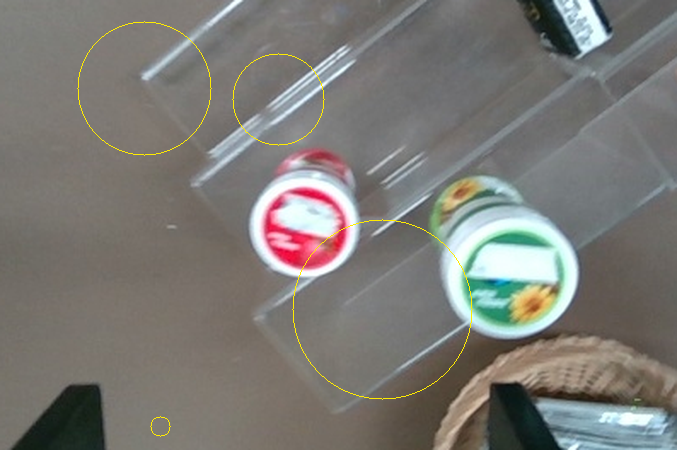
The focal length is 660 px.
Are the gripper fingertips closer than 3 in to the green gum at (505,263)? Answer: No.
